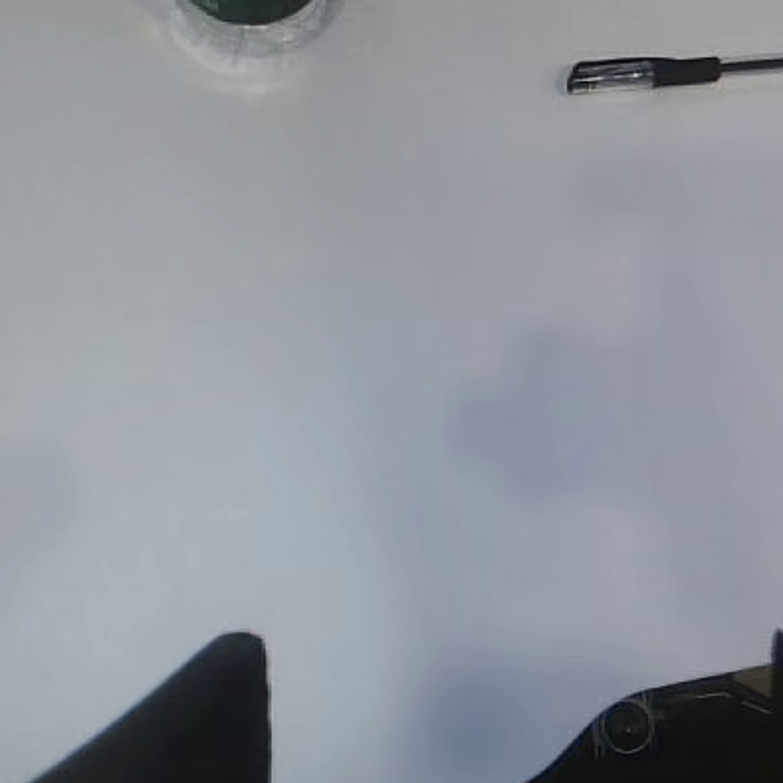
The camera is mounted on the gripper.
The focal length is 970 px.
If I want the fingers aimed exactly at the pen at x=637, y=70, how do I shift them without going forward?
(A) right by 5.1 centimetres and down by 7.1 centimetres
(B) left by 5.1 centimetres and down by 7.1 centimetres
(C) left by 5.1 centimetres and up by 7.1 centimetres
(D) right by 5.1 centimetres and up by 7.1 centimetres
Answer: (D)
Going 70 centimetres along the direction the fingers point: short of the pen at x=637, y=70 still?
(A) Yes
(B) No
Answer: (B)
